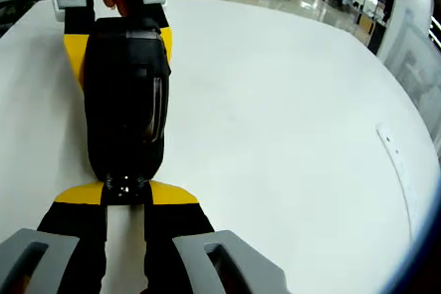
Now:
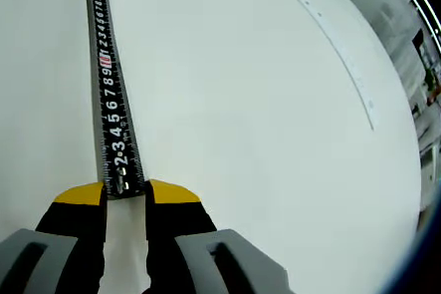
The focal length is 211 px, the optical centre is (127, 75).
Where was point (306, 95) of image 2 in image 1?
out of view
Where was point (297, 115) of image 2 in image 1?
out of view
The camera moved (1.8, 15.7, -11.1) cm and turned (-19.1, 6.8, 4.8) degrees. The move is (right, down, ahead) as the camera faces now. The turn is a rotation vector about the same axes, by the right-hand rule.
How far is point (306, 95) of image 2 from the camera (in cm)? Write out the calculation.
Same point in image 1: out of view, so can't triangulate
Depth by eye: about 16.0 cm
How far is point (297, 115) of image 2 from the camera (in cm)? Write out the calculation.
Same point in image 1: out of view, so can't triangulate
Depth by eye: about 14.9 cm
